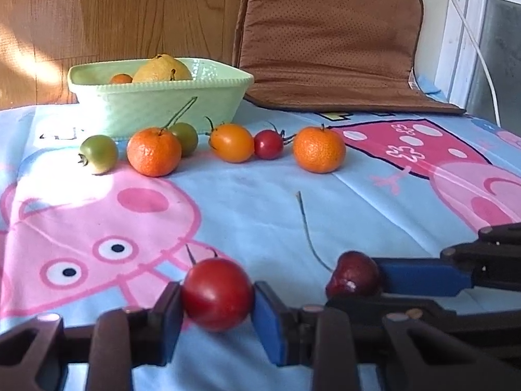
<question>For the lemon at (162, 67) to be deleted by the crop, which half of the frame should be trimmed off, right or left?</question>
<answer>left</answer>
<question>Pushing the lemon at (162, 67) leftward: does that bring it nearer the image centre?</question>
<answer>no</answer>
<question>Would a gripper entering from the right border of the photo reach the green basket at (122, 110) sooner than one entering from the left border?</question>
<answer>no</answer>
